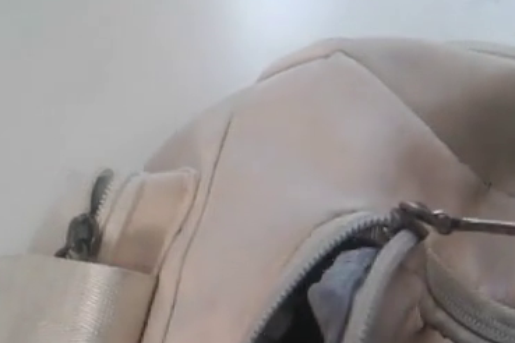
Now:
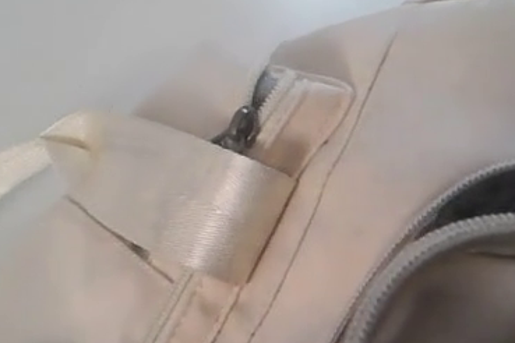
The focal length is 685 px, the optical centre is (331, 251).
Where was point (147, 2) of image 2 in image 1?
[44, 125]
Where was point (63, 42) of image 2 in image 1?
out of view
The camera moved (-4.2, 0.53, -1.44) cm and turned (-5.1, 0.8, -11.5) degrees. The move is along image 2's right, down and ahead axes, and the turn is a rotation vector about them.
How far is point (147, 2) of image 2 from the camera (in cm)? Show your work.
Same point in image 1: (44, 125)
Lens distortion: small
Corrected for the turn = (44, 125) rotated by (5.1, -0.8, 11.5) degrees = (64, 2)
Disparity in x = 64 - 147 = -83 px
Pixels from centre = 64 - 331 = -267 px
Depth = (focal length * move right - pixels from centre * move ahead) / disparity = (685 * (-4.2) - (-267) * (-1.44)) / (-83) = (-2877 - 384.48) / (-83) = -3261.48 / (-83) = 39.3 cm
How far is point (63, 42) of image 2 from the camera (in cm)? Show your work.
Same point in image 1: out of view, so can't triangulate
Estimated depth ~ 38.1 cm
